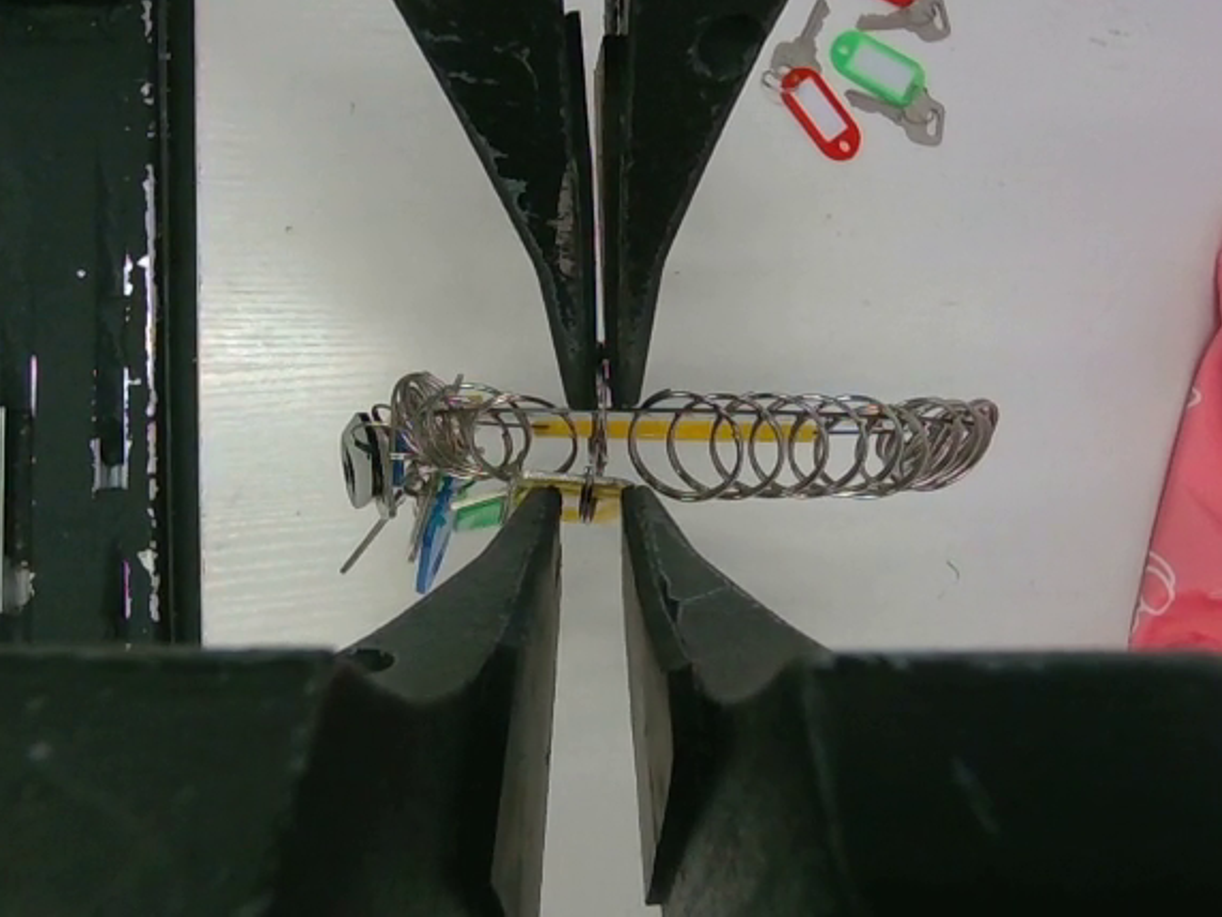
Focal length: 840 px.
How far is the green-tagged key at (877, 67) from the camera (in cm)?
41.1
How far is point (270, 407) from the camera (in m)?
0.309
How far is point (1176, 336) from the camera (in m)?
0.416
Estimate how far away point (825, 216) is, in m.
0.379
